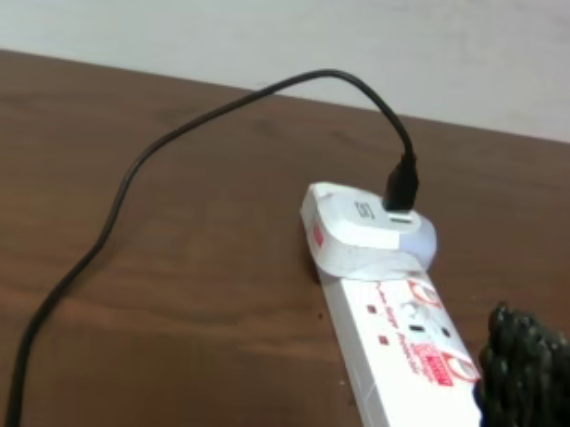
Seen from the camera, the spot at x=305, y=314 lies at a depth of 36.3 centimetres.
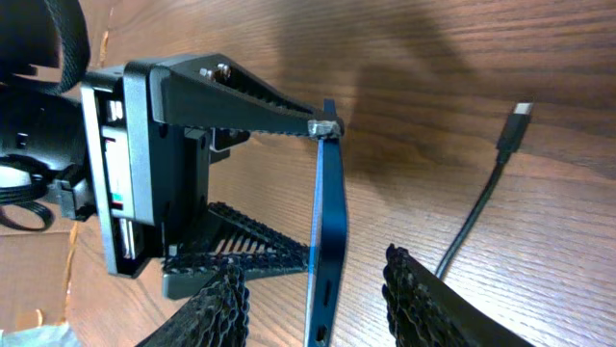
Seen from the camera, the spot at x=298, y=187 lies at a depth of 28.7 centimetres.
